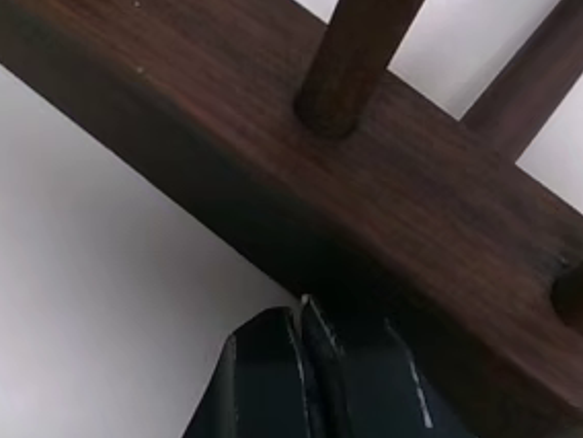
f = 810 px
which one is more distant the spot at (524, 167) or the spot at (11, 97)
The spot at (524, 167)

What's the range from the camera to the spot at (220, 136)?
9.7 cm

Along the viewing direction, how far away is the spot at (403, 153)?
10.1 cm

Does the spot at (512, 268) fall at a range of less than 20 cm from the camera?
Yep

